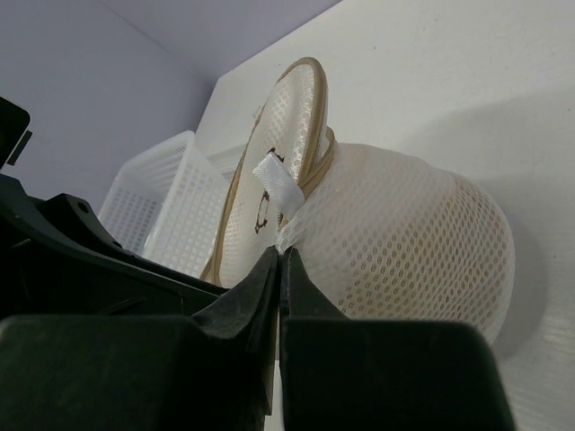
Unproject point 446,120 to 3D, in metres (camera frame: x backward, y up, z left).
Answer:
(-0.319, 0.084, -0.138)

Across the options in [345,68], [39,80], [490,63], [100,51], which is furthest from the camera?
[100,51]

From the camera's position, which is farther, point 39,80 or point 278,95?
point 39,80

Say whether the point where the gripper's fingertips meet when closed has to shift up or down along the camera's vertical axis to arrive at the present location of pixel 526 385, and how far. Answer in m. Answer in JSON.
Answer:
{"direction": "down", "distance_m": 0.081}

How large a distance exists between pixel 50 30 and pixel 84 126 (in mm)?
185

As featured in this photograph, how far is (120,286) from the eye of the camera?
0.474ft

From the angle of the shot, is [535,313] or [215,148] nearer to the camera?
[535,313]

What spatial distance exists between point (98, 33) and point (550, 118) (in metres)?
0.822

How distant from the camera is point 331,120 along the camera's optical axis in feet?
1.467

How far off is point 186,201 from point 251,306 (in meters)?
0.408

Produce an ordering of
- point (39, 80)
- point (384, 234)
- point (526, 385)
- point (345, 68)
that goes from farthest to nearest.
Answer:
point (39, 80) → point (345, 68) → point (526, 385) → point (384, 234)

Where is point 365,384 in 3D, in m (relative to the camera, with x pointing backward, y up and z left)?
(-0.030, -0.015, -0.006)

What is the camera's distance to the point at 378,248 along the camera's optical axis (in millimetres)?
148

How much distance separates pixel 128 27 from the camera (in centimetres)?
76.8

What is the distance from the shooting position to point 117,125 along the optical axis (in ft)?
2.438

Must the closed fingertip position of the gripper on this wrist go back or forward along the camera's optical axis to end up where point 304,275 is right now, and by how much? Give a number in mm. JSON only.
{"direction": "back", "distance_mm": 39}

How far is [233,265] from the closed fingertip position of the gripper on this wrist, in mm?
85

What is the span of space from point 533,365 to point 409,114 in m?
0.243

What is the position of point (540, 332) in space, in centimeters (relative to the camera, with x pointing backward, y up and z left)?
(-20.7, -7.1, -14.6)

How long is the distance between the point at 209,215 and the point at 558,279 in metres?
0.415

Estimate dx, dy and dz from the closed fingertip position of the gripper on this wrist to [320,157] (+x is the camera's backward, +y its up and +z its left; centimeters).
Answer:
(-0.2, 4.2, -1.6)

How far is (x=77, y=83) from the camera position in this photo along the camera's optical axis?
0.699 m

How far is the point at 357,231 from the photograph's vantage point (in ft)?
0.478

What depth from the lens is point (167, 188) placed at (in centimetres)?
70.7

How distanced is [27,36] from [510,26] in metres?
0.784

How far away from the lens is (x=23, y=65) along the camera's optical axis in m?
0.643

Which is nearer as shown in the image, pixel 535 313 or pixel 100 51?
pixel 535 313
